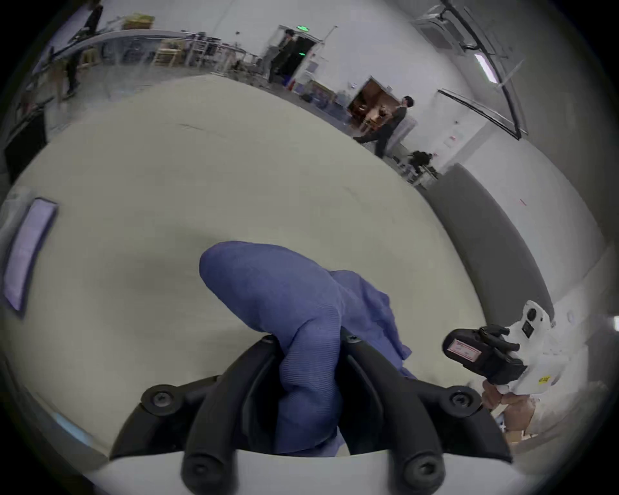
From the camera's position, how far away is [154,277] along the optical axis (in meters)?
0.14

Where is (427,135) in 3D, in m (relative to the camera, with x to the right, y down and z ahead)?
(4.959, -4.785, 5.777)

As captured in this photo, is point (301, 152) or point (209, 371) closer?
point (209, 371)

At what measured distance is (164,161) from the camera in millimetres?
219

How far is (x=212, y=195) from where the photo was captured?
0.24 meters

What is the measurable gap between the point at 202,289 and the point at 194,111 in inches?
19.87

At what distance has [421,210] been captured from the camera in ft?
3.30

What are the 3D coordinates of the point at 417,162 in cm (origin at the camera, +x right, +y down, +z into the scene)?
(331.4, -263.4, 460.9)

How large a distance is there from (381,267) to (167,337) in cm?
38.3

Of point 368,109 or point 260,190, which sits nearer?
point 260,190

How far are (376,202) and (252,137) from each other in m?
0.43

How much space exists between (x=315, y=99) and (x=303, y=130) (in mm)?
5717

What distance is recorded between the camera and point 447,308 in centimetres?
48.1

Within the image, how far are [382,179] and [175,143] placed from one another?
0.88 metres

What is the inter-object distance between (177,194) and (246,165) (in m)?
0.16

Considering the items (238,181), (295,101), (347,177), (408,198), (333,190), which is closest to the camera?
(238,181)

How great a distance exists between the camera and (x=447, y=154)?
215.20 inches

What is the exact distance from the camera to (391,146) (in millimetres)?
5394

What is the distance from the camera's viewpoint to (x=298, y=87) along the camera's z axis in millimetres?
4455

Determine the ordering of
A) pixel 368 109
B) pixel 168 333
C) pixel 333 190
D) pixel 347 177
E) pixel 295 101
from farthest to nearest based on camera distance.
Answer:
pixel 368 109, pixel 295 101, pixel 347 177, pixel 333 190, pixel 168 333

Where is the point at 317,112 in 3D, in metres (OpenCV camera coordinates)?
(0.210, -3.779, 4.193)

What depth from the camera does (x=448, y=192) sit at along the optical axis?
1240mm

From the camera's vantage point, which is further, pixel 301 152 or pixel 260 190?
pixel 301 152
